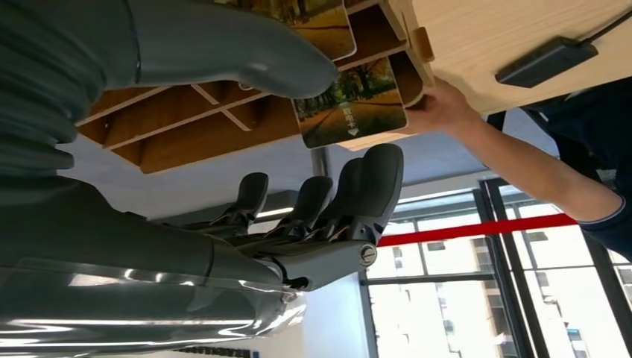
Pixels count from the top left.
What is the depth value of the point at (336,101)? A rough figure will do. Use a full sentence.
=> The distance from the camera to the point at (336,101) is 15 cm.
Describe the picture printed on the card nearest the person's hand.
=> an outdoor scene with trees
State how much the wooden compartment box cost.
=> I can't tell the price of the wooden box from this photo.
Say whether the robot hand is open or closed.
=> The robot hand is open, with its thumb apart from its fingers.
